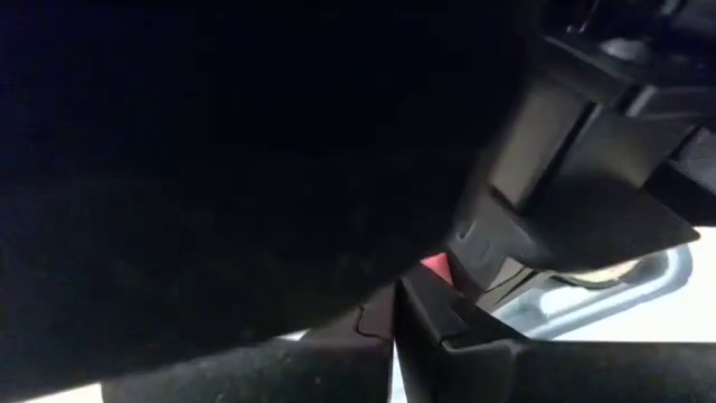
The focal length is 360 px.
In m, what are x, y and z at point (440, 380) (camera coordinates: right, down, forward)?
(0.014, 0.030, 0.062)

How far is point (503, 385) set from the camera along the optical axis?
1.65 inches

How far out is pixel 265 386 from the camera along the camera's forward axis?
35 millimetres

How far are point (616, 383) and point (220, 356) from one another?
3.9cm

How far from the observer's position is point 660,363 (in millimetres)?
36

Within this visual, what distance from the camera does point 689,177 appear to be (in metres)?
0.067

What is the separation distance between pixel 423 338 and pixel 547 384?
0.118 feet

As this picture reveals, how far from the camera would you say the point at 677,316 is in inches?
6.05

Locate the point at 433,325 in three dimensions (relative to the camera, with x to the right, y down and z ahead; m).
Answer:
(0.013, 0.021, 0.065)

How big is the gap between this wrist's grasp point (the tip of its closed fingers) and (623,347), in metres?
0.076

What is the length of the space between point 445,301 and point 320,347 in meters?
0.043

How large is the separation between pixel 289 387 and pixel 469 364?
2.8cm

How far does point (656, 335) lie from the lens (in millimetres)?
153

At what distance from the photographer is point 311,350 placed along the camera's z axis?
0.113 ft

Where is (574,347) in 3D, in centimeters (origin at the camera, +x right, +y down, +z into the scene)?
(2.1, 1.4, 3.5)

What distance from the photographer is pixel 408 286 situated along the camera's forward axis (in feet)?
0.268

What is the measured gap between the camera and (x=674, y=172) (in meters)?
0.067

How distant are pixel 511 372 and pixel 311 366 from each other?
0.023 meters
